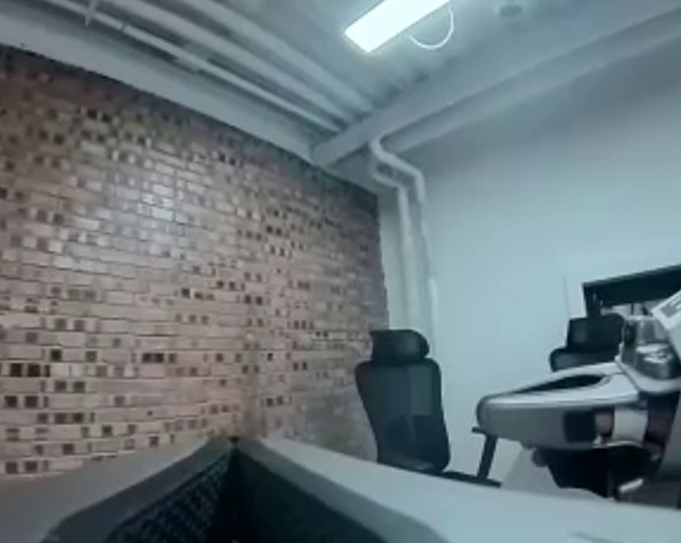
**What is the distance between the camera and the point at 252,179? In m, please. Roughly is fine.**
I'd say 2.1 m.

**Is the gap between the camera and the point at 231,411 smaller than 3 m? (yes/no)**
yes

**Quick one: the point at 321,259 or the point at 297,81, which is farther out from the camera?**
The point at 321,259 is further away.

